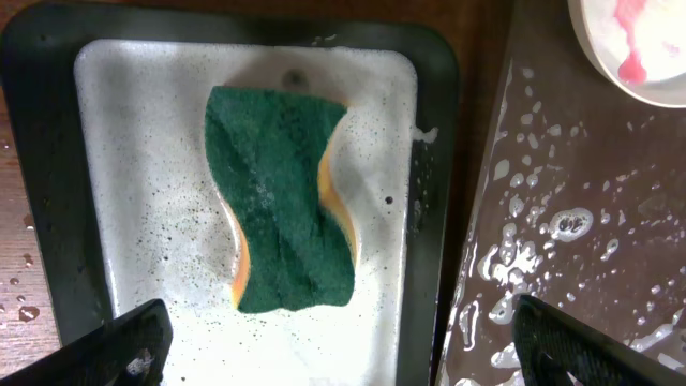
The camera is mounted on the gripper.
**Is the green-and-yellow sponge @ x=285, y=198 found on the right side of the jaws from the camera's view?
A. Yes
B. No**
B

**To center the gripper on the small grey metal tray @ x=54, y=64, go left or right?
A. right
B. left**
B

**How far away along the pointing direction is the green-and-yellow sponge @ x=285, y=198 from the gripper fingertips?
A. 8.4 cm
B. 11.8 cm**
A

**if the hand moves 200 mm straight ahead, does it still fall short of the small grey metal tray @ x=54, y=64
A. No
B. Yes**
A

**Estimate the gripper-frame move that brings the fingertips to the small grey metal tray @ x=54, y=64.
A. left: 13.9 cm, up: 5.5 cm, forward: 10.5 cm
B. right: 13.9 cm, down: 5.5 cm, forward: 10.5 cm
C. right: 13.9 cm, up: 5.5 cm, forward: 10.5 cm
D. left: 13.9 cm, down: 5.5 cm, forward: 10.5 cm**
A

